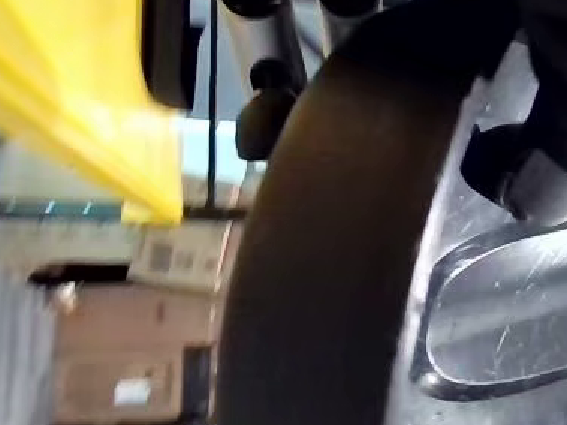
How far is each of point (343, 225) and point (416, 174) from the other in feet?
0.05

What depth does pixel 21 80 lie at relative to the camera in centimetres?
32.6

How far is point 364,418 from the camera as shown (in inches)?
2.64

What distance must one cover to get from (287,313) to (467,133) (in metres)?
0.04

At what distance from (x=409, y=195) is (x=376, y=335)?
0.02 metres

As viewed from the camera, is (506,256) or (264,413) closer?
(264,413)

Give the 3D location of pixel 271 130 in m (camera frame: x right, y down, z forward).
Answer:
(-0.002, -0.019, 0.116)

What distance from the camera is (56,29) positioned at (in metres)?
0.37

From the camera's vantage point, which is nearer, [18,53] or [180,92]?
[18,53]

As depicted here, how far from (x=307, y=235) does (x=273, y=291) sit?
0.037 feet

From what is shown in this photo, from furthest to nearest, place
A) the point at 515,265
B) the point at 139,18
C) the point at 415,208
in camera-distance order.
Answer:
the point at 139,18 > the point at 515,265 > the point at 415,208

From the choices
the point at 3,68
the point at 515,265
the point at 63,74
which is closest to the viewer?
the point at 515,265

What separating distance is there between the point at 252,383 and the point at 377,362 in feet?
0.08

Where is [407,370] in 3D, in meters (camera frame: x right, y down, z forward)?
(0.019, 0.024, 0.067)

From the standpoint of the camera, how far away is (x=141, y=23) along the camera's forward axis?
593mm

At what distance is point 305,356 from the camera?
74 millimetres

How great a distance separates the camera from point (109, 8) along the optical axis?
0.49m

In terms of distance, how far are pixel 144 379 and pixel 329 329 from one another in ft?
5.86

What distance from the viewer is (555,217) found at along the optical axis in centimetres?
9.6

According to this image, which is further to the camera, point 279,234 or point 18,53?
point 18,53

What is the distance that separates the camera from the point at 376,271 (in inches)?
2.73

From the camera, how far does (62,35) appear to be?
0.38 metres

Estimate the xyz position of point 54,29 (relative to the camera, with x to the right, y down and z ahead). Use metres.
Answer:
(-0.153, -0.125, 0.370)
